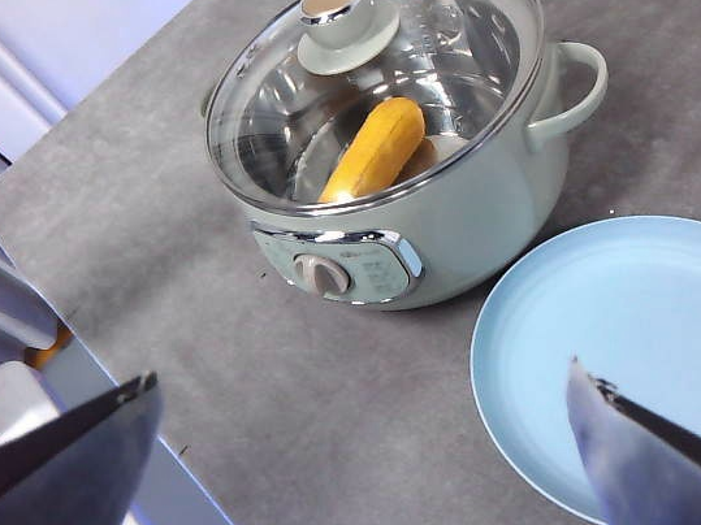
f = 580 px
Input: If I'm looking through this camera, how far away is the surface at x=217, y=226?
A. 232.3 cm
B. 465.2 cm
C. 57.9 cm
D. 116.0 cm
Output: C. 57.9 cm
Input: Which is further off, the surface at x=660, y=183 or the surface at x=46, y=172?
A. the surface at x=46, y=172
B. the surface at x=660, y=183
Output: A. the surface at x=46, y=172
Input: Check whether the distance from the camera to the surface at x=111, y=60 exceeds 110 cm.
A. Yes
B. No
Output: A. Yes
Input: Is the distance from the camera to the surface at x=552, y=7 greater than the distance to the surface at x=228, y=494?
A. No
B. Yes
Output: B. Yes
Input: What depth would a depth sensor at the camera report for the surface at x=103, y=403?
A. 6.5 cm
B. 3.8 cm
C. 11.0 cm
D. 2.2 cm
Output: C. 11.0 cm
